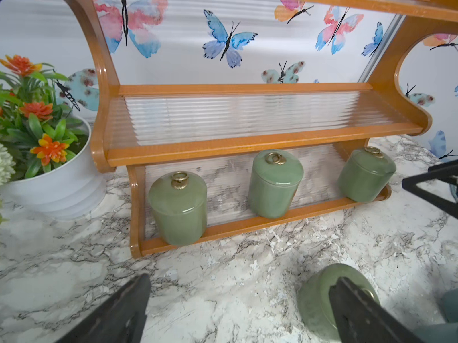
Query: In an image editor, if I drag the gripper horizontally until it overlaps the sage green canister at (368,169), which direction, right or left, do I drag?
Result: right
Query: From the camera's view, which side of the gripper is the sage green canister not on, left or right?
Result: left
